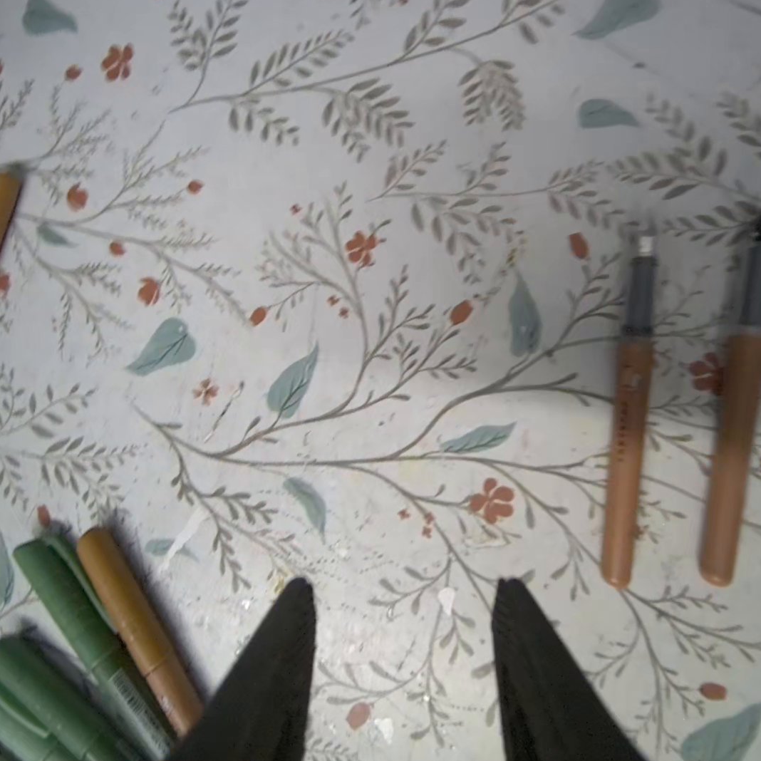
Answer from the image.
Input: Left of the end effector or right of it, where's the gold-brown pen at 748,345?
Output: Right.
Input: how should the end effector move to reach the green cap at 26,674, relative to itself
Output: 160 mm left, 117 mm down and 55 mm forward.
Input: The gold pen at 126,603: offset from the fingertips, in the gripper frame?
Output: 116 mm left, 88 mm down and 64 mm forward.
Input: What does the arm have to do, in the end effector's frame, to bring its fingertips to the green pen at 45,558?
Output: 154 mm left, 80 mm down and 76 mm forward.
